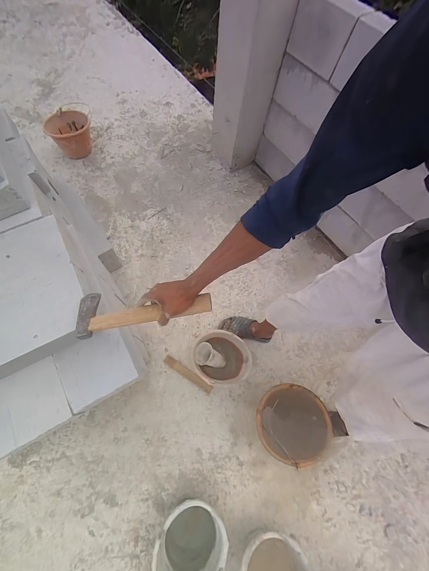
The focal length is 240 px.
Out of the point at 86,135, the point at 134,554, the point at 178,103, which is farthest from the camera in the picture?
the point at 178,103

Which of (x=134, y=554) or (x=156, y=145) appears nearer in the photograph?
(x=134, y=554)

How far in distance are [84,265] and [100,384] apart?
404 millimetres

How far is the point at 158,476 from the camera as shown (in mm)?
1060

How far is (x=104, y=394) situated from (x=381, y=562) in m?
1.280

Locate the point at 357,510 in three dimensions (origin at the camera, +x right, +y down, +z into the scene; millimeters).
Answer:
(582, 922, 1086)

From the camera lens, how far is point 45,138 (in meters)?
1.842

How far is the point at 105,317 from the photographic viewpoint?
1.850 ft

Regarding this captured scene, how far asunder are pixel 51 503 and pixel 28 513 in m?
0.091

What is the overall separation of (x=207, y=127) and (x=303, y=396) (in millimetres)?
1984

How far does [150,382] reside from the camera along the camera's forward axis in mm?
1168

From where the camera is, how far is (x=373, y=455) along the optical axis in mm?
1165

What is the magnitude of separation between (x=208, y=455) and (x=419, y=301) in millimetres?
1053

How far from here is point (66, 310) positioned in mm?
663

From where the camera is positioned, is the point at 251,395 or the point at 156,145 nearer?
the point at 251,395

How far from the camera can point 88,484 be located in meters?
1.035

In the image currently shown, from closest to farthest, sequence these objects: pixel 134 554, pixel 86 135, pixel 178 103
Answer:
1. pixel 134 554
2. pixel 86 135
3. pixel 178 103

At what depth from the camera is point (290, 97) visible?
1211 millimetres

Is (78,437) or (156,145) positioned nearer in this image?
(78,437)

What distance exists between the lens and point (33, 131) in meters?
1.984

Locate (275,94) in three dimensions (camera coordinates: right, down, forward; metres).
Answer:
(0.318, -1.034, 1.289)

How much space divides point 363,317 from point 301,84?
113.5cm

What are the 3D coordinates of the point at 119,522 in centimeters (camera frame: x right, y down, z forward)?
(-39.4, 95.4, 99.8)
